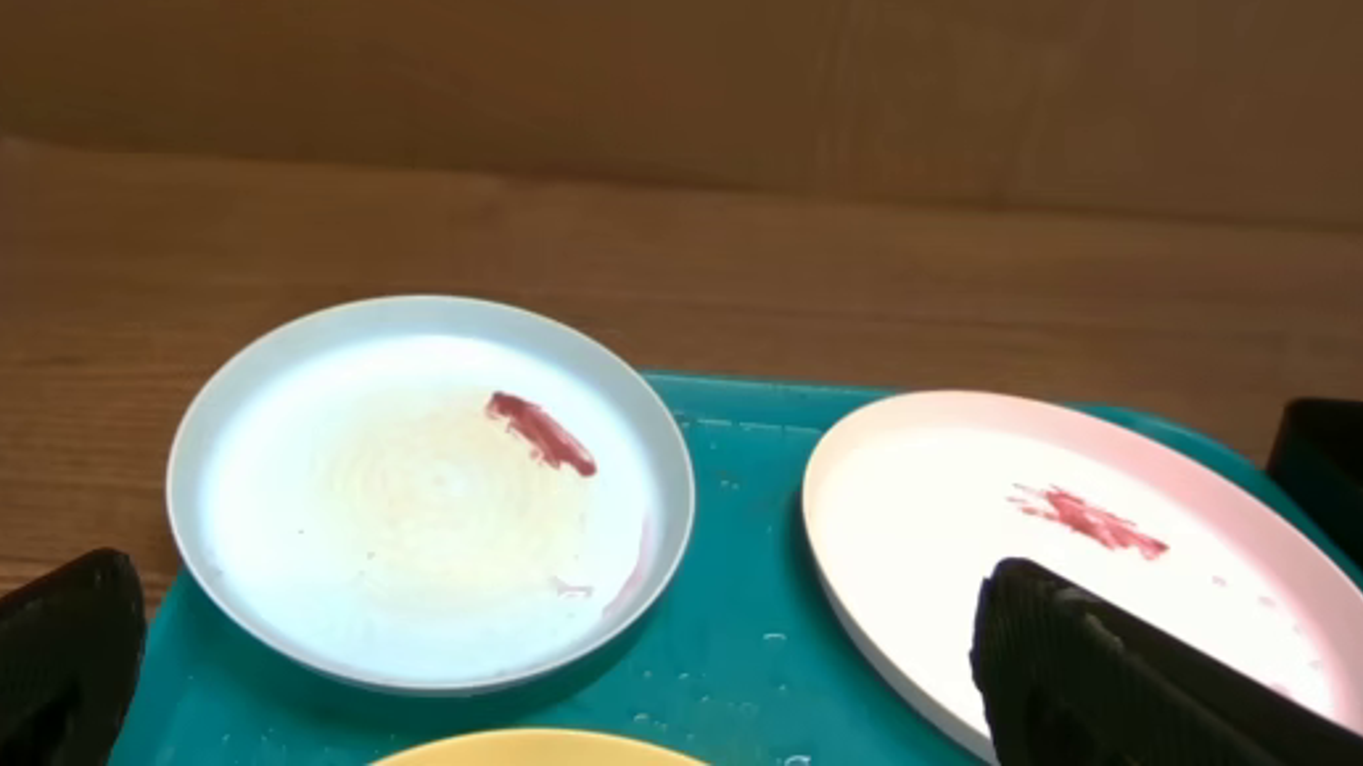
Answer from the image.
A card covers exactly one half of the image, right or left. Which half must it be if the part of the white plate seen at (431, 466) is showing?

right

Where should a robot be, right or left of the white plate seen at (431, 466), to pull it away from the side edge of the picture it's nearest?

right

